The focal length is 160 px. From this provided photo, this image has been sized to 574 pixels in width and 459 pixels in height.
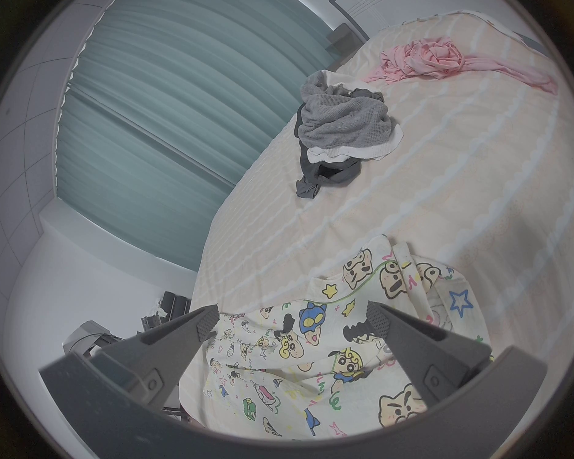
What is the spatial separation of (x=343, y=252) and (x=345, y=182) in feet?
0.469

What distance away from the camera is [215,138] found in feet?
3.934

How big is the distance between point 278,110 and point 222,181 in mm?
838

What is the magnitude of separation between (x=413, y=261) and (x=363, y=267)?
0.054 meters

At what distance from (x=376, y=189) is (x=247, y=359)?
0.376 metres

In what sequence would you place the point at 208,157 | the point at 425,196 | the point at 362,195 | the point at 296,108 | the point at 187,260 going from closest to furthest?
the point at 425,196, the point at 362,195, the point at 296,108, the point at 208,157, the point at 187,260

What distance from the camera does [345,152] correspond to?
29.4 cm

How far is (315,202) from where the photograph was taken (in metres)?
0.335

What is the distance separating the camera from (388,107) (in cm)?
27.8

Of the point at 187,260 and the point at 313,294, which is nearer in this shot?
the point at 313,294

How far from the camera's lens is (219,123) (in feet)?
3.689

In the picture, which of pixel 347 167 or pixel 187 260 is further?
pixel 187 260

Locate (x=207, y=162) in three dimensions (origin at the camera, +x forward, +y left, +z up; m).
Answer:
(1.320, 0.747, 0.622)

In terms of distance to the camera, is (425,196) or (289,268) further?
(289,268)

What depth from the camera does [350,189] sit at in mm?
274

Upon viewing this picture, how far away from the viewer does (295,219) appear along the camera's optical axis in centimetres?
36.8

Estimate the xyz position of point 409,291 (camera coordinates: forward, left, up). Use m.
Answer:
(0.116, -0.112, -0.057)

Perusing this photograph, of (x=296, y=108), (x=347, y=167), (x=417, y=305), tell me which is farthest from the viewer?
(x=296, y=108)

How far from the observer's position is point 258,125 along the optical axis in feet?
3.930

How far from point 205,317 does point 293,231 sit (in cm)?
28.7

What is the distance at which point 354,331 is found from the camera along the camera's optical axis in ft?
0.424

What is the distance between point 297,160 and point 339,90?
0.841 ft

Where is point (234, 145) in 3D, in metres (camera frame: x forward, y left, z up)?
(1.272, 0.470, 0.752)
